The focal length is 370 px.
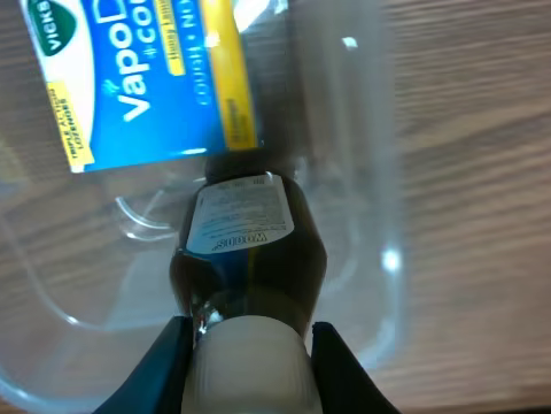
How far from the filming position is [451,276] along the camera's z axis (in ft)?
0.71

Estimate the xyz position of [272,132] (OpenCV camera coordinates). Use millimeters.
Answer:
(-2, -36, 183)

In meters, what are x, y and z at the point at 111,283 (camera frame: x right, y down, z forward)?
(-0.097, 0.045, 0.215)

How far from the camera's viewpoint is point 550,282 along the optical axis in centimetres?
22.0

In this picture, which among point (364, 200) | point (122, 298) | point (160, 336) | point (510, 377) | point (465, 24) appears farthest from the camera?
point (510, 377)

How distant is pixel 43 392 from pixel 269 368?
0.853 feet

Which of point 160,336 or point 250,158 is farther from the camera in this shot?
point 250,158

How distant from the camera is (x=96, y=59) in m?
0.13

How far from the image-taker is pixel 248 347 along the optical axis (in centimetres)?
7.5

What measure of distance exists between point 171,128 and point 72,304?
0.475ft

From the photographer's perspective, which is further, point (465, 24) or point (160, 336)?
point (465, 24)

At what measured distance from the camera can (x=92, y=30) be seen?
13.0 cm

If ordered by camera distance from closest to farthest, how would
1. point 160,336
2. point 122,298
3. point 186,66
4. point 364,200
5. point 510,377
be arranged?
point 160,336, point 186,66, point 364,200, point 122,298, point 510,377

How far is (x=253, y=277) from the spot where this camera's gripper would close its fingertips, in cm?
1.6

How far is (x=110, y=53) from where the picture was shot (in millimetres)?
133

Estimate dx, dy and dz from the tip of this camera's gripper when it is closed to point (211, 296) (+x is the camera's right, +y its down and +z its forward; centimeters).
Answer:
(-1.0, -1.0, 0.4)

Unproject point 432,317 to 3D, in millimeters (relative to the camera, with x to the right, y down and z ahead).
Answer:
(93, 66, 228)

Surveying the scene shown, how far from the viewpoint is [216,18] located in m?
0.13

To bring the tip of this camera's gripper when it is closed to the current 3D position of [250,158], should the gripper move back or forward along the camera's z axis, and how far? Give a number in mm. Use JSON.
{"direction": "forward", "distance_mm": 92}

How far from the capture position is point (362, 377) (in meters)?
0.07

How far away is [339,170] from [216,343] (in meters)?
0.13

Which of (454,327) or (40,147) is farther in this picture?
(454,327)

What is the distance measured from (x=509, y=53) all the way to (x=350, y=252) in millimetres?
118

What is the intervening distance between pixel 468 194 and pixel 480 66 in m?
0.06

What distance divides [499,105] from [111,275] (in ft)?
0.73

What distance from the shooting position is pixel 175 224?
0.20 metres

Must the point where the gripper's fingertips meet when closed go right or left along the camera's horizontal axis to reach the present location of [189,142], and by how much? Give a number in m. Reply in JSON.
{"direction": "left", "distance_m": 0.027}
